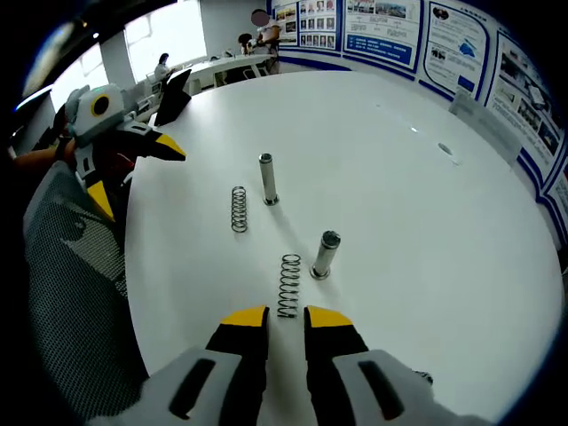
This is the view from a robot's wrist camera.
how far is the spot at pixel (322, 323) from the spot at pixel (341, 74) in real life
[1] 46.8 cm [2] 90.8 cm

2

Which one is farther, camera-wise: the spot at pixel (390, 181) or the spot at pixel (322, 323)?
[1] the spot at pixel (322, 323) [2] the spot at pixel (390, 181)

2

What is the depth value of the spot at pixel (400, 295)?
[1] 6.3 cm [2] 1.4 cm [3] 3.0 cm [4] 13.5 cm

4

How far from the camera would you say the spot at pixel (341, 74) is?
[1] 131.7 cm [2] 62.7 cm [3] 276.7 cm [4] 29.9 cm

2

Report the depth value at the spot at pixel (369, 265).
[1] 26.3 cm [2] 44.7 cm [3] 15.5 cm

3

What is the depth value of the spot at pixel (272, 290)?
[1] 24.3 cm [2] 14.6 cm

2

The spot at pixel (410, 305) is less than 8 cm from camera, true?
[1] No [2] Yes

1

